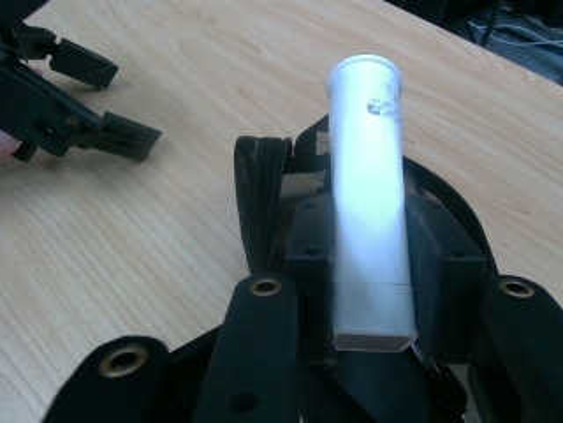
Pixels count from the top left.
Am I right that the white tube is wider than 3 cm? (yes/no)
No
